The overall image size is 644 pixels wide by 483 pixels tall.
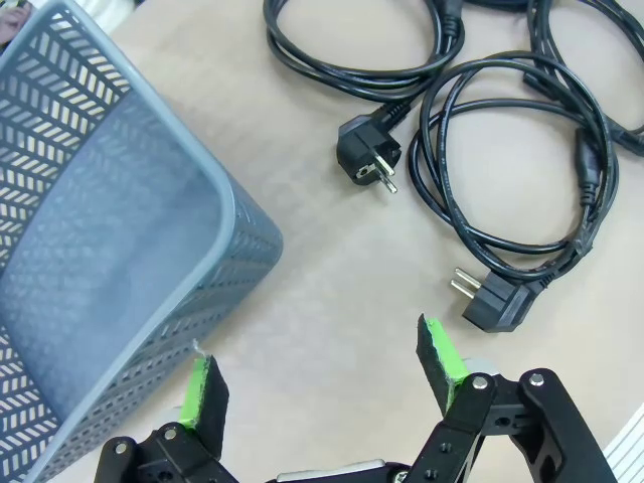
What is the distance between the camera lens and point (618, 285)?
0.703 ft

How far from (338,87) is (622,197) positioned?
238mm

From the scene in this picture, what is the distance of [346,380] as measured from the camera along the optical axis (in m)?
0.233

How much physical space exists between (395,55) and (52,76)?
0.862ft

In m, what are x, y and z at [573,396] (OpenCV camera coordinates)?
(0.189, 0.113, 0.213)

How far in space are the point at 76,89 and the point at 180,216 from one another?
0.145 metres

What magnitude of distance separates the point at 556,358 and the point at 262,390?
213mm

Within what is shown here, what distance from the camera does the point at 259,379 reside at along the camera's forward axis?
9.40 inches

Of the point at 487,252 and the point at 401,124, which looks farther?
the point at 401,124

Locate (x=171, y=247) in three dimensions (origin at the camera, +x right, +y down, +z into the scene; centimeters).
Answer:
(-10.8, 0.0, 24.6)

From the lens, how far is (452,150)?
9.25 inches

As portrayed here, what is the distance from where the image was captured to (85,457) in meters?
0.250

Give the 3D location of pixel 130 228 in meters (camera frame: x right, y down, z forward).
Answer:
(-0.146, -0.014, 0.250)

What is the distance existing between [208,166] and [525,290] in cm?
19.0

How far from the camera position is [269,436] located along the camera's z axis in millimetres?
236

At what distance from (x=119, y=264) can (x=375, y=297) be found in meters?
0.192

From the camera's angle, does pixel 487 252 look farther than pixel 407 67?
No

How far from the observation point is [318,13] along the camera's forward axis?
252 millimetres

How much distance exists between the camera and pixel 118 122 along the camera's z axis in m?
0.260

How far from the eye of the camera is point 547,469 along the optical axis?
6.9 centimetres
